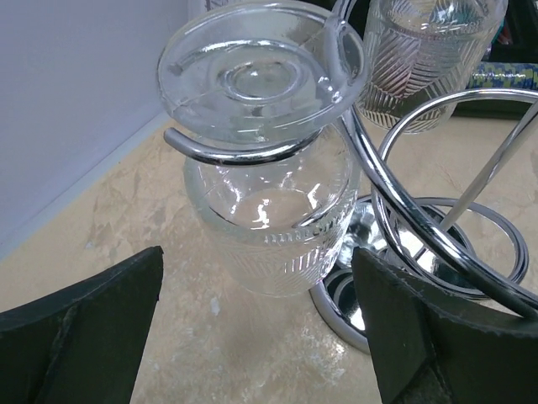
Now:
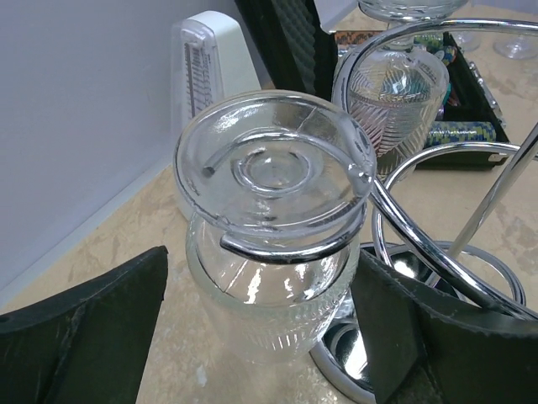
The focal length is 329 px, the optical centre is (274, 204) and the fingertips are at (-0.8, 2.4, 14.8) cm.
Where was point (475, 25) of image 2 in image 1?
out of view
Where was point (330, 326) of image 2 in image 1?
[334, 274]
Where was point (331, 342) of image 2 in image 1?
[335, 290]
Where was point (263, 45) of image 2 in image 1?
out of view
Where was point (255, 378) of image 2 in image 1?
[265, 311]
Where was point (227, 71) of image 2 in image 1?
out of view
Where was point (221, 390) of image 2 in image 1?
[233, 320]
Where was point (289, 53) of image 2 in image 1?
out of view
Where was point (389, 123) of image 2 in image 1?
[422, 58]
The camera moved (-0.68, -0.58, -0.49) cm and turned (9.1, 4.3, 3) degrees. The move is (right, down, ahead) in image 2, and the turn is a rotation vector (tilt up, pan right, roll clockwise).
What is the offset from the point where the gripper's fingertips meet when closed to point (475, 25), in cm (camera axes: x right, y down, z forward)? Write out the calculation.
Same point in image 1: out of view, so can't triangulate
Estimated depth ≈ 15.7 cm
Right of the camera ≈ 9.7 cm
Down from the camera ≈ -8.7 cm
Offset = (right, down, depth) − fingertips = (9.7, -8.7, 15.7) − (-0.8, 2.4, 14.8) = (10.5, -11.1, 0.9) cm
Between the fingers? no
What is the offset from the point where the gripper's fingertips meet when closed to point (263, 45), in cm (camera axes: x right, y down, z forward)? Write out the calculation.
Same point in image 1: out of view, so can't triangulate
Estimated depth ≈ 29.0 cm
Right of the camera ≈ -1.0 cm
Down from the camera ≈ -14.2 cm
Offset = (right, down, depth) − fingertips = (-1.0, -14.2, 29.0) − (-0.8, 2.4, 14.8) = (-0.2, -16.6, 14.2) cm
Between the fingers? no
